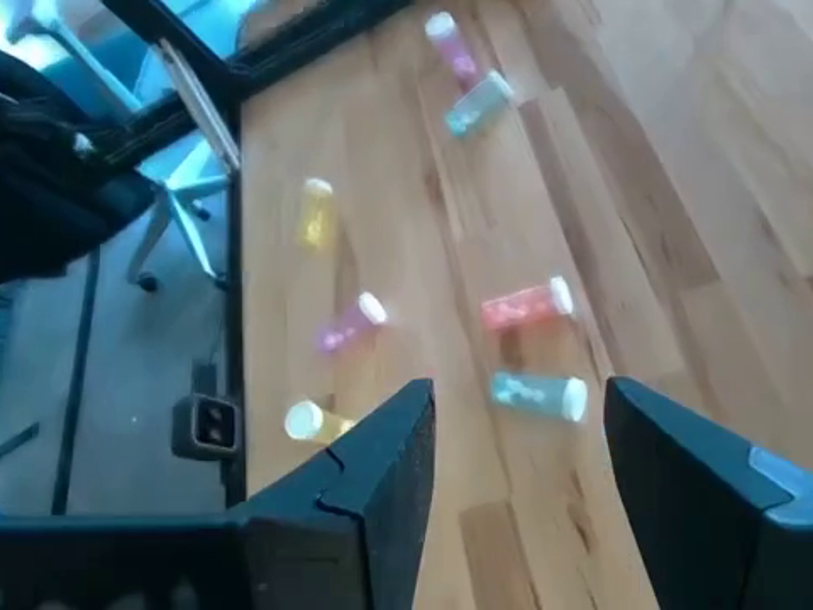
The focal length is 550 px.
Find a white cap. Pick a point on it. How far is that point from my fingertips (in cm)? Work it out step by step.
Where the fingertips would meet: at (531, 398), depth ≈ 10.9 cm
White cap: at (576, 392), depth ≈ 36.4 cm
Ahead = object depth - fingertip depth = 36.4 - 10.9 = 25.5 cm
Right of the fingertips ≈ 5.5 cm
Down from the fingertips ≈ 3.9 cm
Straight-line distance = sqrt(ahead^2 + right^2 + down^2) = sqrt(25.5^2 + 5.5^2 + 3.9^2) = 26.4 cm
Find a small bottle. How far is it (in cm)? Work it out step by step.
Location: (542, 302)
Edges: (482, 313), (570, 293)
Apparent size = sqrt((570 - 482)^2 + (313 - 293)^2) = 90 px
Physical size ≈ 7.0 cm
Distance from the camera = focal length * physical size / apparent size = 550 * 7.0 / 90 = 42.8 cm
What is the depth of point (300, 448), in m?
0.445
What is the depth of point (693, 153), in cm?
41.1
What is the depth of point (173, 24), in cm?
58.7
